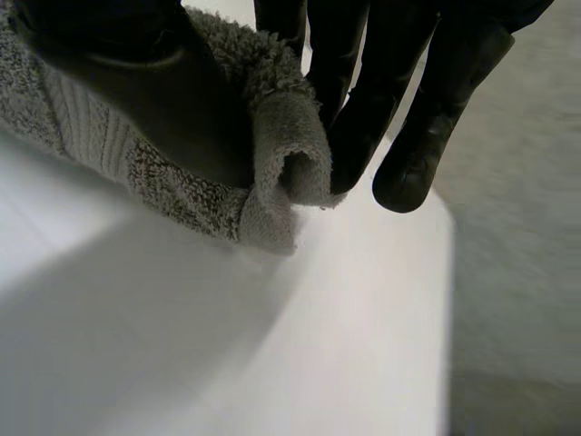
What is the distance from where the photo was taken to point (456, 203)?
24.57 inches

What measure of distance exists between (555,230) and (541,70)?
25.7 cm

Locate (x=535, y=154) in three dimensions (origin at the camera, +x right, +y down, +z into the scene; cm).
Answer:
(37.9, -9.2, 54.1)

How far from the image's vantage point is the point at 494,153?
1.852 feet

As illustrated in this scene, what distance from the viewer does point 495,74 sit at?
0.52m

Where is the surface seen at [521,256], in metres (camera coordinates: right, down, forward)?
(0.411, 0.073, 0.622)

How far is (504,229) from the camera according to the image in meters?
0.61

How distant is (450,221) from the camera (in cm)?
64.9

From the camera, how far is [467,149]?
0.58 metres

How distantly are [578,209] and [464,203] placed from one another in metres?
0.16

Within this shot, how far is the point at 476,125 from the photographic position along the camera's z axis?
0.56 meters

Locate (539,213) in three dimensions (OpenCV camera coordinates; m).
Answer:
(0.410, -0.003, 0.575)

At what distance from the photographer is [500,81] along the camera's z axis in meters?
0.52

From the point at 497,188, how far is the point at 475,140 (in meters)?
0.09

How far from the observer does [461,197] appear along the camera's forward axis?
24.23 inches
